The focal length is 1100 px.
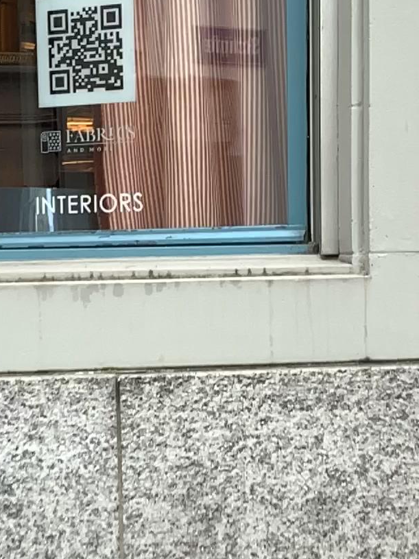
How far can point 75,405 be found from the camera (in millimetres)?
1707

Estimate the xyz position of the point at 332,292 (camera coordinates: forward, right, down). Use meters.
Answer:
(1.78, 0.20, 0.02)

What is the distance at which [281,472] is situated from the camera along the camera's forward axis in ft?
5.71

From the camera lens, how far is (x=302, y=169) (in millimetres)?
1906

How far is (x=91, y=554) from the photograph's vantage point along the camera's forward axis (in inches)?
67.1

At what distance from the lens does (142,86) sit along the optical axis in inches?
88.0

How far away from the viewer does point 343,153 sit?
181 cm

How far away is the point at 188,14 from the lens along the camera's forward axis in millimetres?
2225

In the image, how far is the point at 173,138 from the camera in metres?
2.18

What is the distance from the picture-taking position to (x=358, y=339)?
1776mm
